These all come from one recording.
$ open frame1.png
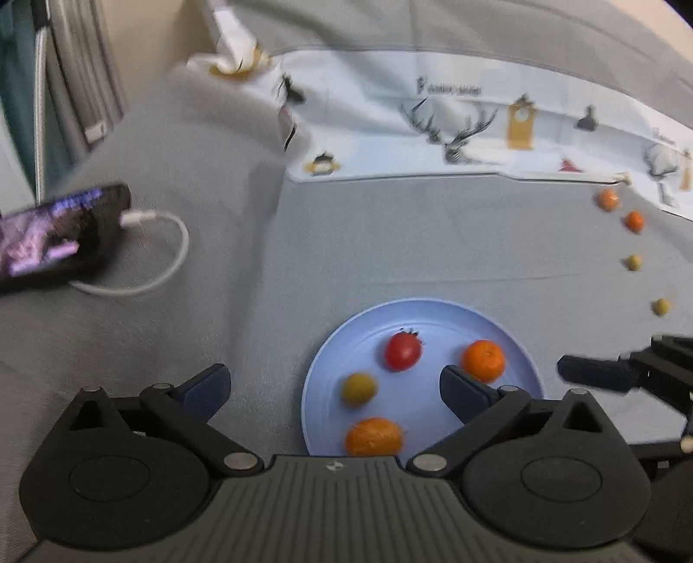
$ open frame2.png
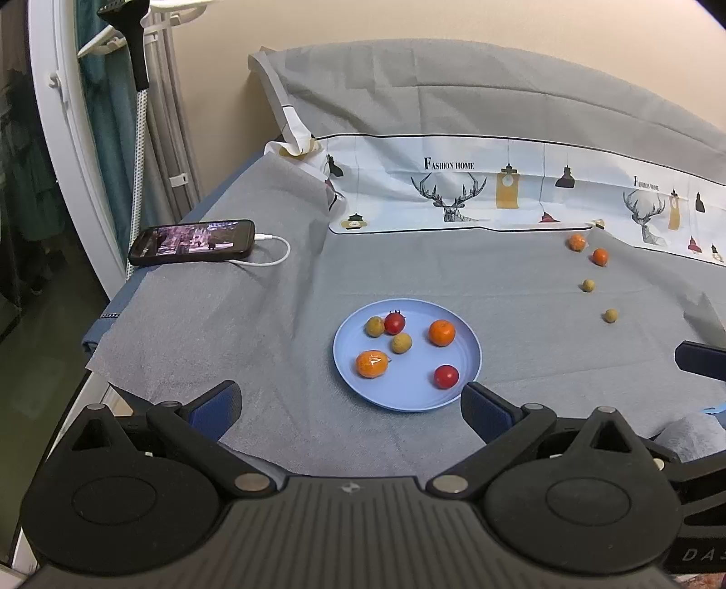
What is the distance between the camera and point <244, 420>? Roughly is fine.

30 centimeters

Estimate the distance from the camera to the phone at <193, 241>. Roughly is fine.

38 centimeters

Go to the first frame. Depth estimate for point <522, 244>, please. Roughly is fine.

37 centimeters

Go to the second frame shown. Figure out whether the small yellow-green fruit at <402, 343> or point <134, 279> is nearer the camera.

Point <134, 279>

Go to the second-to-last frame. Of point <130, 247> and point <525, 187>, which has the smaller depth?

Point <130, 247>

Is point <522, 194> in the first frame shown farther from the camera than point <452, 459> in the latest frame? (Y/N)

Y

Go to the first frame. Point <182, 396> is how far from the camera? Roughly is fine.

10 centimeters

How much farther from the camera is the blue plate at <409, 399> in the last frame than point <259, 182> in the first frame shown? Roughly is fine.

9 centimeters

